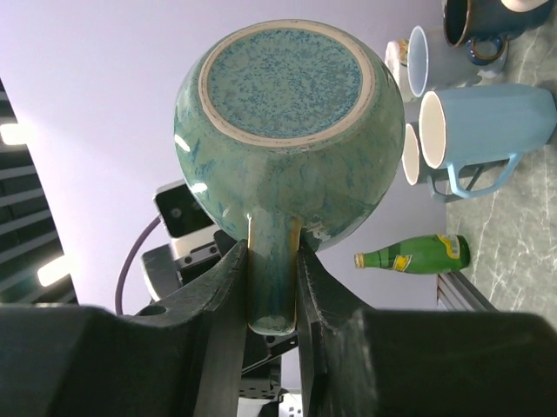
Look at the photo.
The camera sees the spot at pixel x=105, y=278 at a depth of 0.822 m.
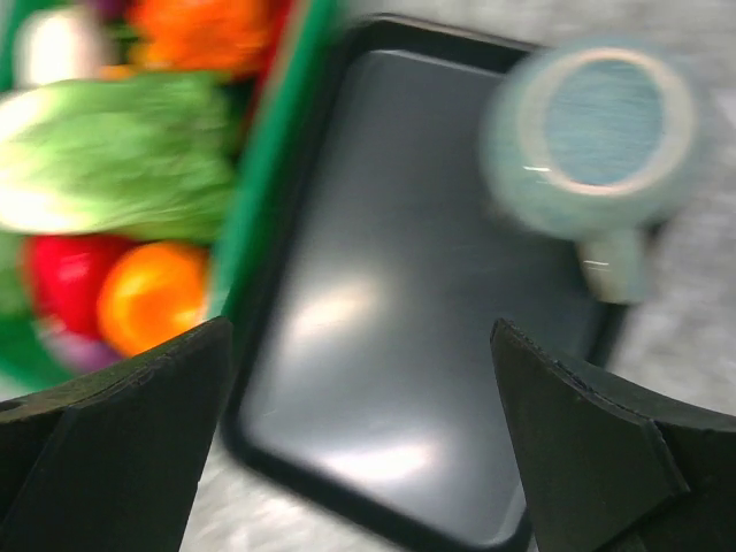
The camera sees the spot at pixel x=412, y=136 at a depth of 0.320 m.
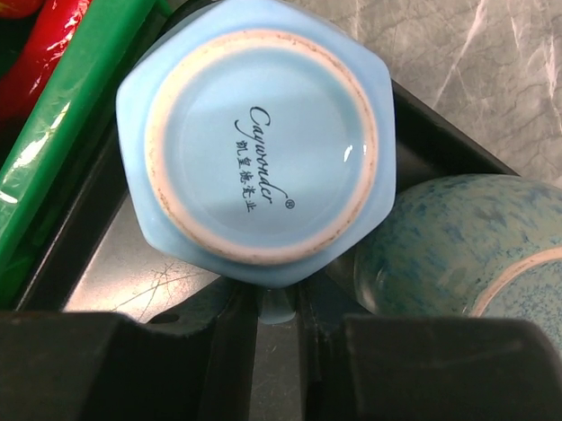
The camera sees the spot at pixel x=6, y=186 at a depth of 0.110 m.
